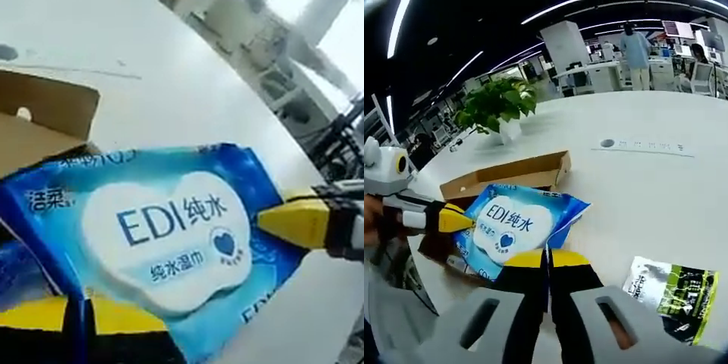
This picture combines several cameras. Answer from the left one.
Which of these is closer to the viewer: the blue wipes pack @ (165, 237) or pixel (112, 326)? pixel (112, 326)
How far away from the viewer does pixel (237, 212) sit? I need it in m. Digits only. 0.19
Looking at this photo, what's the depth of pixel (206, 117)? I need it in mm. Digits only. 572
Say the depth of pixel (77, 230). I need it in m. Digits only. 0.12
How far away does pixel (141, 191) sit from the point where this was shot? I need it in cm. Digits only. 15
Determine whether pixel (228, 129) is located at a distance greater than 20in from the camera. yep
